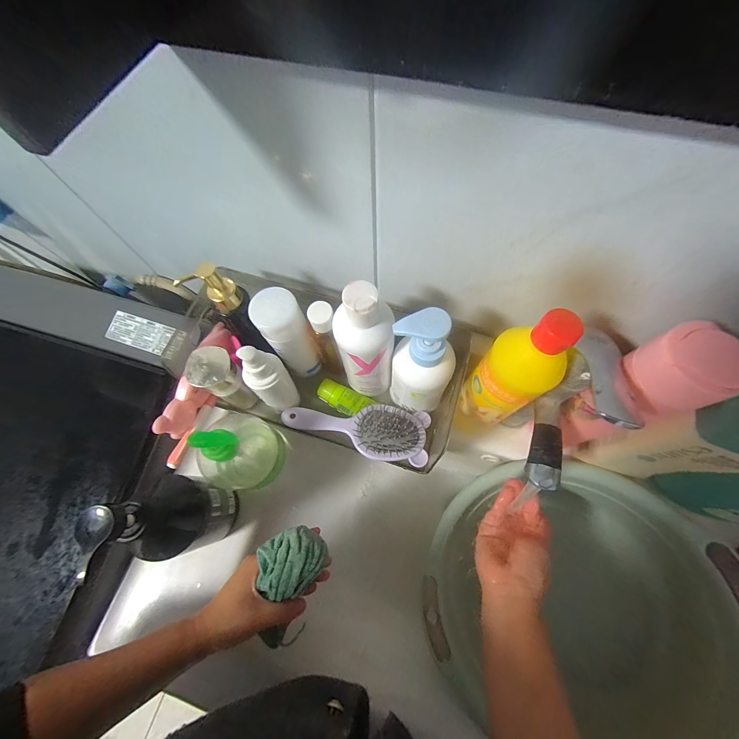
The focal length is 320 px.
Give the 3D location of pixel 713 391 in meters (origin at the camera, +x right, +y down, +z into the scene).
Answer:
(0.236, 0.015, 0.219)

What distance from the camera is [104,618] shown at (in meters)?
0.362

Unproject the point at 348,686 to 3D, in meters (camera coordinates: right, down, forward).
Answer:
(-0.018, 0.274, 0.277)

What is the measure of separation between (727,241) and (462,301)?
7.81 inches

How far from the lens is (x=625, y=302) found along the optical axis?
0.285 m

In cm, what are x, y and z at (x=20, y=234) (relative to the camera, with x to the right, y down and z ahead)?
(-58.3, -22.5, 53.4)

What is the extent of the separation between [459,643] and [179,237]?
68.5 cm

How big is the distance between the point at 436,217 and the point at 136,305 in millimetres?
590

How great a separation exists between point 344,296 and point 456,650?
409 millimetres

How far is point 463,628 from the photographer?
14.58 inches

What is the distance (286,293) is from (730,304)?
15.07 inches

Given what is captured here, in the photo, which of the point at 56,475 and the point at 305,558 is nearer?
the point at 305,558

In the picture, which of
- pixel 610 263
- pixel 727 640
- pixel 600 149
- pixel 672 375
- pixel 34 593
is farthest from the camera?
pixel 34 593

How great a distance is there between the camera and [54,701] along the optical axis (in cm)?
25.4

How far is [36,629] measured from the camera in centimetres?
33.3

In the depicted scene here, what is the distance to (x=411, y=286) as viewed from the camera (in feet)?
1.187

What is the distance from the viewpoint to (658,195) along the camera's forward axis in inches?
8.04

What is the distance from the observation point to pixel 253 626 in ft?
0.998

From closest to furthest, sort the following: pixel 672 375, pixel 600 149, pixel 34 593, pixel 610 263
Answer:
pixel 600 149 → pixel 672 375 → pixel 610 263 → pixel 34 593

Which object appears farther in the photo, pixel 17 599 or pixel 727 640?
pixel 17 599

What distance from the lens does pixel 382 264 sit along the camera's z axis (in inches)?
13.59

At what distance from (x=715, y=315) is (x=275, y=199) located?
1.580 ft

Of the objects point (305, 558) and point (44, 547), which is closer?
point (305, 558)
